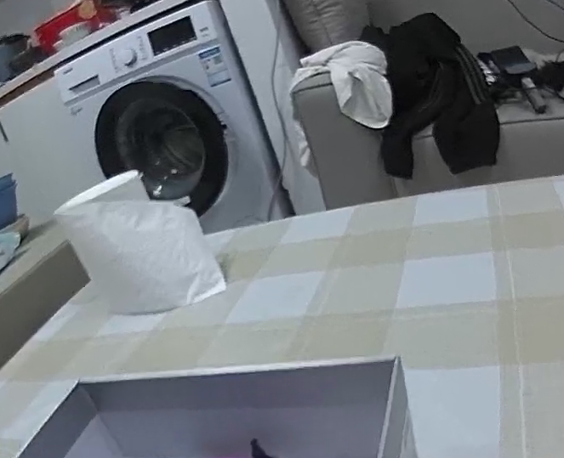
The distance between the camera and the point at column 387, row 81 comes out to 125.7 centimetres.
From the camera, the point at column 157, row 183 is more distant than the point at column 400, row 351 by 131.2 centimetres.
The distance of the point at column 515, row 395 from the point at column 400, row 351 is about 8.6 centimetres.
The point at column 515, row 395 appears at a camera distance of 25.1 centimetres.
